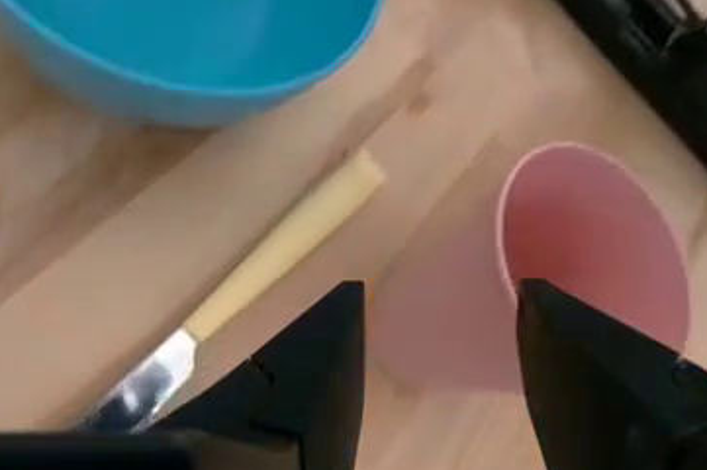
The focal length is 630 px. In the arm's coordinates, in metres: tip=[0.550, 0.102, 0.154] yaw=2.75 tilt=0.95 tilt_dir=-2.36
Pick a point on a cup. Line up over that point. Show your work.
Cup: pixel (572, 230)
Going straight down, the gripper lands at: (210, 419)
Gap right in the picture ≈ 0.106 m
Gap up in the picture ≈ 0.065 m
Picture right, in the arm's axes = (cos(yaw), sin(yaw)) = (cos(2.75), sin(2.75)) = (-0.924, 0.382)
Picture up, in the arm's axes = (-sin(yaw), cos(yaw)) = (-0.382, -0.924)
Move = gap right × picture right + gap up × picture up = 0.106 × (-0.924, 0.382) + 0.065 × (-0.382, -0.924) = (-0.123, -0.020) m
Target = tip + move = (0.550, 0.102) + (-0.123, -0.020) = (0.427, 0.082) m
Distance to move = √((-0.123)² + (-0.020)²) = 0.125 m
Already lined up (within 0.02 m)? 0.125 ≥ 0.02, so no
